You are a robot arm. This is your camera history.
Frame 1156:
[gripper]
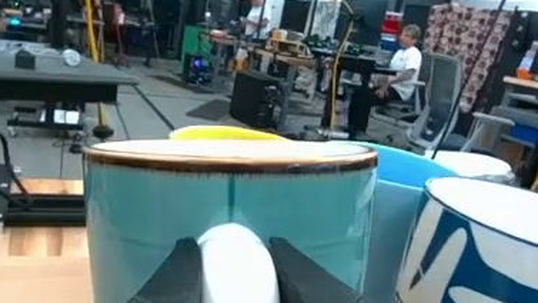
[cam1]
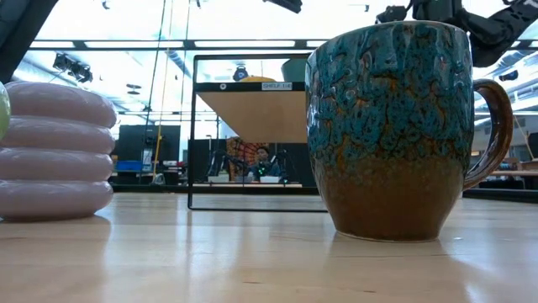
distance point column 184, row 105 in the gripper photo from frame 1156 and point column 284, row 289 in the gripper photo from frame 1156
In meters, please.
4.99 m

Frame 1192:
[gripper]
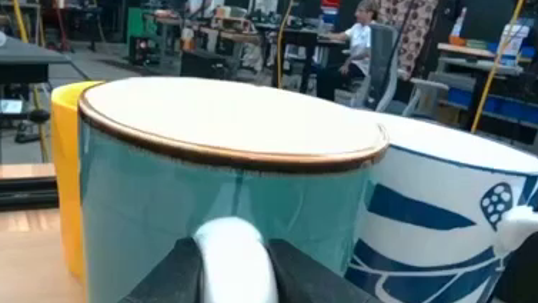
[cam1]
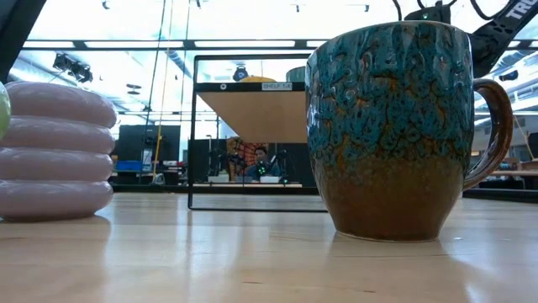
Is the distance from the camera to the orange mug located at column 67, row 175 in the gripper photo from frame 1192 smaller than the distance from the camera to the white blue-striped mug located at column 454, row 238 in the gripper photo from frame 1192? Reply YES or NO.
NO

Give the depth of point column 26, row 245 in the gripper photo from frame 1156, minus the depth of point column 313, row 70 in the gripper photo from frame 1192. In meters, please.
-3.81 m

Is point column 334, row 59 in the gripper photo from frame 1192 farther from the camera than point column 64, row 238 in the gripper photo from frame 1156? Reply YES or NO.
YES

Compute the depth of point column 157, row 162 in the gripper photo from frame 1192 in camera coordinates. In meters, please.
0.11 m

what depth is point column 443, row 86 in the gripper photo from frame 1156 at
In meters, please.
3.33 m

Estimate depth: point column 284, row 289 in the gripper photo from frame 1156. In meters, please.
0.09 m

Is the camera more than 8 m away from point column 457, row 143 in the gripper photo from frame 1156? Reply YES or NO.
NO

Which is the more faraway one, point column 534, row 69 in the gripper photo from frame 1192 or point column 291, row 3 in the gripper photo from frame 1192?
point column 291, row 3 in the gripper photo from frame 1192

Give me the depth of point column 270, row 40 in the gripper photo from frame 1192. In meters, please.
4.42 m

